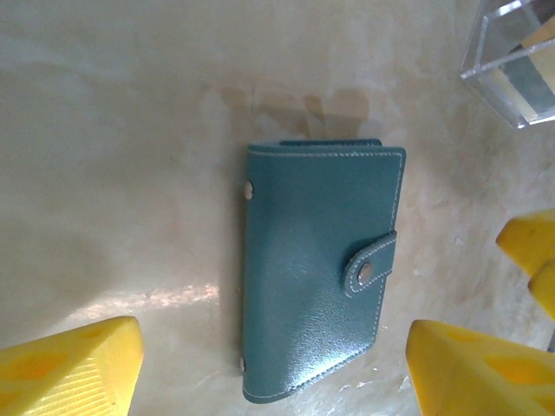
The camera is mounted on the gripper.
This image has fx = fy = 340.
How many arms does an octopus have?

Eight arms

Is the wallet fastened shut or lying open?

The wallet is shut, with its strap snapped down.

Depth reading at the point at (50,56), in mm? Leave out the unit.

83

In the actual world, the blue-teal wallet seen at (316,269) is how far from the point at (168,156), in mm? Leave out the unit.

70

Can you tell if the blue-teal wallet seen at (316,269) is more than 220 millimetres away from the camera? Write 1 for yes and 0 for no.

0

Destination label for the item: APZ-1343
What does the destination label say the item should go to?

The item should go to APZ-1343.

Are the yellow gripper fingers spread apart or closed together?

The gripper is open, with its yellow fingers spread apart.

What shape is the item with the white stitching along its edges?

It is roughly rectangular with rounded corners.

